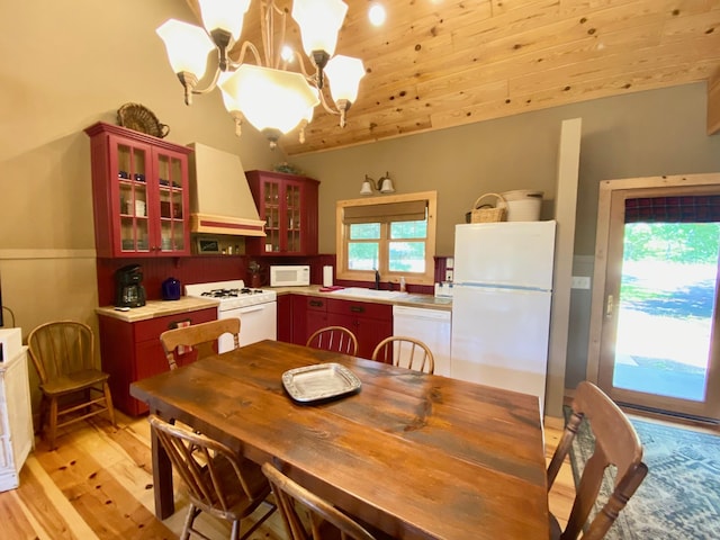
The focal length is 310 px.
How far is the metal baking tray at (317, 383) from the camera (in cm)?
149.5
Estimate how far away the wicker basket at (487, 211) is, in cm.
265.4
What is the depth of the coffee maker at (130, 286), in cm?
264.6
